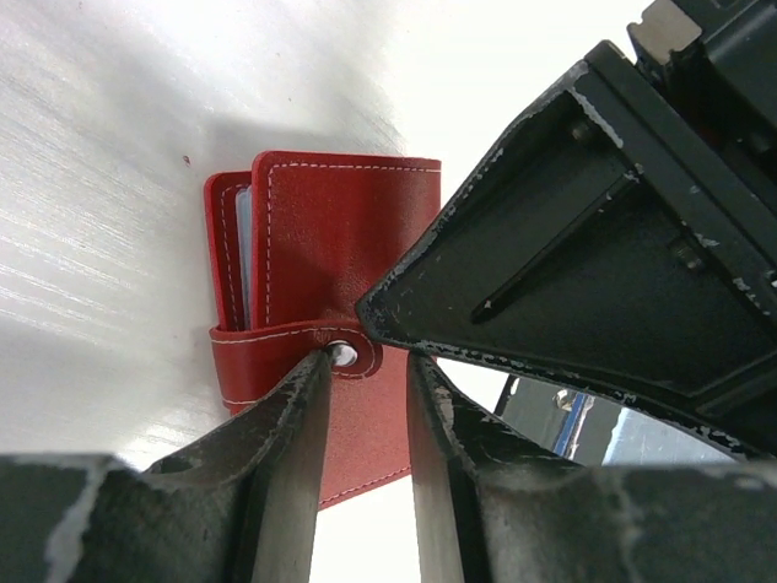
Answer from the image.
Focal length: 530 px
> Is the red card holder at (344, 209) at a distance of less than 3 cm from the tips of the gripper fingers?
nope
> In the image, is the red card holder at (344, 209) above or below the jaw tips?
above
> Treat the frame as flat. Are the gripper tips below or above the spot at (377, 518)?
above
